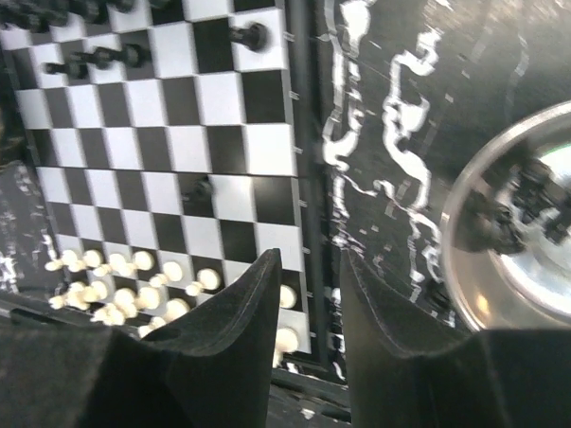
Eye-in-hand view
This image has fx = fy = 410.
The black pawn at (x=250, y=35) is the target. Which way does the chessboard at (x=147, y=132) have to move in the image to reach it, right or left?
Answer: Right.
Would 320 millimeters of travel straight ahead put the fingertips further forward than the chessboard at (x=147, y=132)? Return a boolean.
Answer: True
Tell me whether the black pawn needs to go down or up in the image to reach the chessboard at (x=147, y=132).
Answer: Down.
